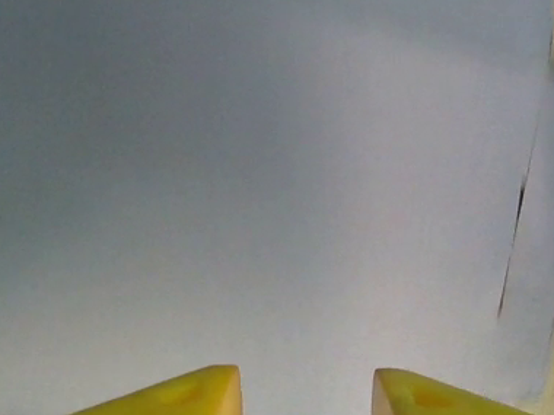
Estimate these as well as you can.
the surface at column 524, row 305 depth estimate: 243 mm
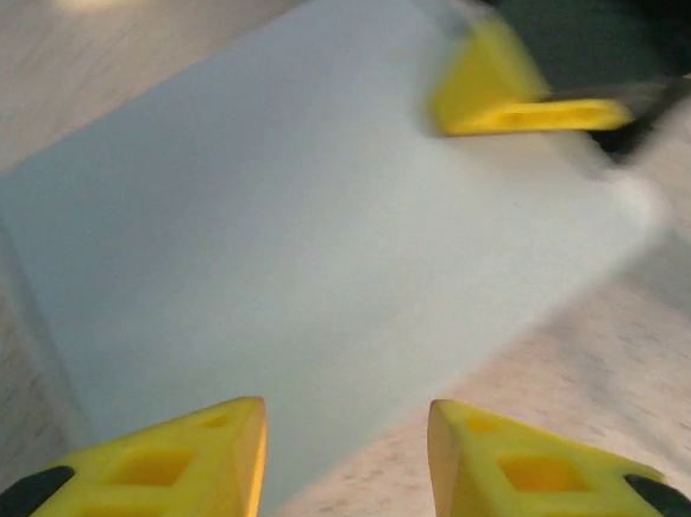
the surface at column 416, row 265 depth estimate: 158 mm
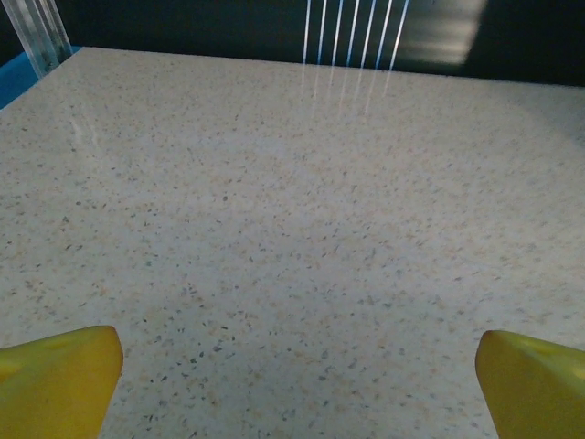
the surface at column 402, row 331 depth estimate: 188 mm
